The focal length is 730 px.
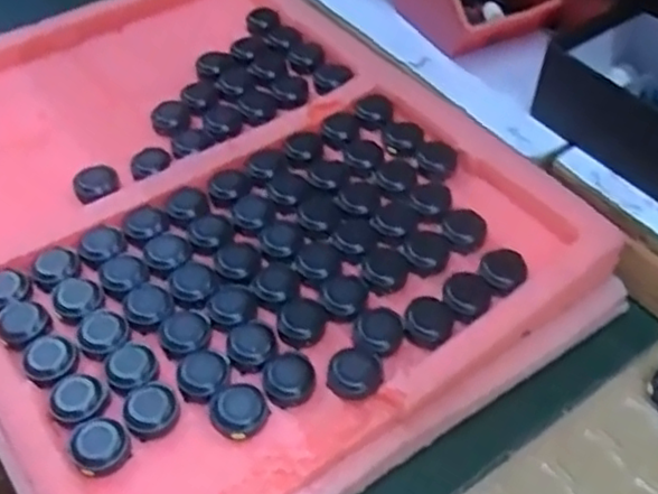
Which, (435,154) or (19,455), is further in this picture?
(435,154)

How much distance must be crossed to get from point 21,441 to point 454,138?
34.4 centimetres

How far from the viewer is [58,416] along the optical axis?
14.99 inches

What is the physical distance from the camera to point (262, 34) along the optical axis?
0.618 meters

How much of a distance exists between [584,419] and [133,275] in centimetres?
28.8

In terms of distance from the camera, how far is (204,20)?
2.077ft

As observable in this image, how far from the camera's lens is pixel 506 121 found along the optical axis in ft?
1.721

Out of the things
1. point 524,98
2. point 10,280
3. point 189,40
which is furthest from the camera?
point 189,40

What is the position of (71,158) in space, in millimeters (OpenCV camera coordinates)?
(-182, -62, 517)

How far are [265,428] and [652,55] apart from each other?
390 millimetres

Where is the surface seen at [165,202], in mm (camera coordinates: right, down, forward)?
(-111, -30, 492)

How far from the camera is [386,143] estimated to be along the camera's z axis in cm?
53.5

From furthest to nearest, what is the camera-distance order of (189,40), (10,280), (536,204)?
(189,40) → (536,204) → (10,280)

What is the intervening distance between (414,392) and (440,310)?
6.1cm

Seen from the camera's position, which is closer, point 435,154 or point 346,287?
point 346,287

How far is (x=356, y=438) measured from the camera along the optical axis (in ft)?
1.302

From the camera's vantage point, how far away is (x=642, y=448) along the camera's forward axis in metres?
0.419

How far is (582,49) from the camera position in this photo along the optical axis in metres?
0.537

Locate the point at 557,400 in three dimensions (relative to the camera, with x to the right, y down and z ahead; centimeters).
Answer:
(14.4, 9.7, 45.8)

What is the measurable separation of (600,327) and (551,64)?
177 millimetres

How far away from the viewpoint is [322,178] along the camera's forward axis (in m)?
0.510

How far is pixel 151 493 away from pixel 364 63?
0.370 meters
